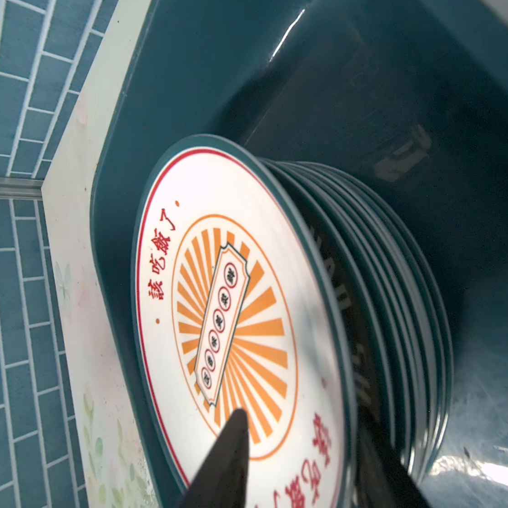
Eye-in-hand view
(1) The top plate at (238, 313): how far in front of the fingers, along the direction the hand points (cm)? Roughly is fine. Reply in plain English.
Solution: The remaining forward travel before the fingers are even with the top plate at (238, 313) is 5 centimeters.
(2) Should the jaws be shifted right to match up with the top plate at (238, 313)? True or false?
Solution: False
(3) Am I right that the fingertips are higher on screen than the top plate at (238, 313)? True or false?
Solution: False.
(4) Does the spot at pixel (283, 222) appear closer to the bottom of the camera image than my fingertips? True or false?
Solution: False.
